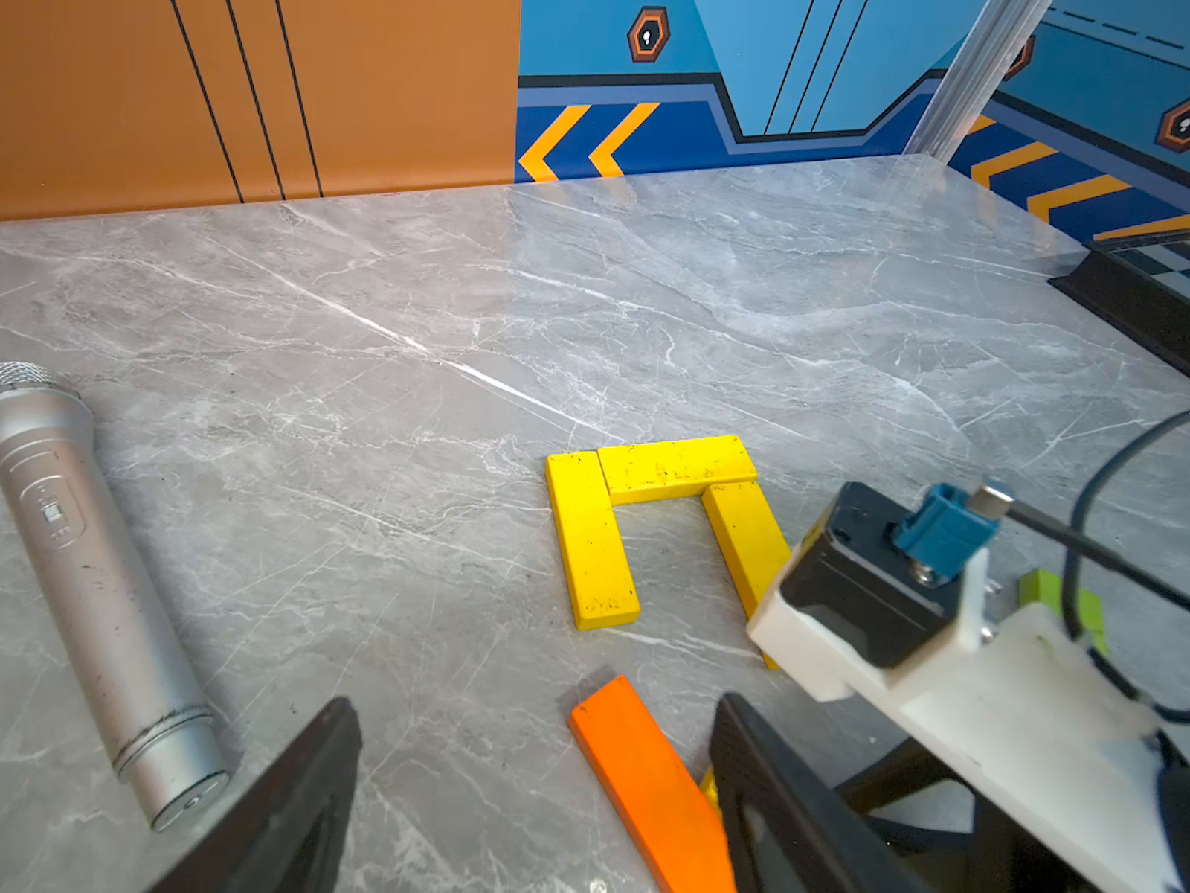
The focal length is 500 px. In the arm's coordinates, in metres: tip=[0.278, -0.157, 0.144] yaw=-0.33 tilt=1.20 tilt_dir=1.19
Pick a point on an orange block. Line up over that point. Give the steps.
Orange block: pixel (666, 810)
Going straight down, the gripper lands at: (501, 820)
Offset right in the image ≈ 0.062 m
Offset up in the image ≈ 0.002 m
Image right, in the arm's axes = (cos(yaw), sin(yaw)) = (cos(-0.33), sin(-0.33)) = (0.946, -0.324)
Image up, in the arm's axes = (-sin(yaw), cos(yaw)) = (0.324, 0.946)
Move = offset right · image right + offset up · image up = 0.062 · (0.946, -0.324) + 0.002 · (0.324, 0.946) = (0.059, -0.018) m
New position = tip + move = (0.278, -0.157) + (0.059, -0.018) = (0.337, -0.175) m
Length of the move = √(0.059² + (-0.018)²) = 0.062 m
Already lined up (within 0.02 m)? 0.062 ≥ 0.02, so no
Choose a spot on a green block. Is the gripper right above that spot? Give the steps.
Green block: pixel (1037, 584)
Going straight down, the gripper lands at: (501, 820)
Offset right in the image ≈ 0.280 m
Offset up in the image ≈ 0.096 m
Image right, in the arm's axes = (cos(yaw), sin(yaw)) = (cos(-0.33), sin(-0.33)) = (0.946, -0.324)
Image up, in the arm's axes = (-sin(yaw), cos(yaw)) = (0.324, 0.946)
Move = offset right · image right + offset up · image up = 0.280 · (0.946, -0.324) + 0.096 · (0.324, 0.946) = (0.296, 0.000) m
New position = tip + move = (0.278, -0.157) + (0.296, 0.000) = (0.574, -0.157) m
Length of the move = √(0.296² + 0.000²) = 0.296 m
Lined up (within 0.02 m)? 0.296 ≥ 0.02, so no
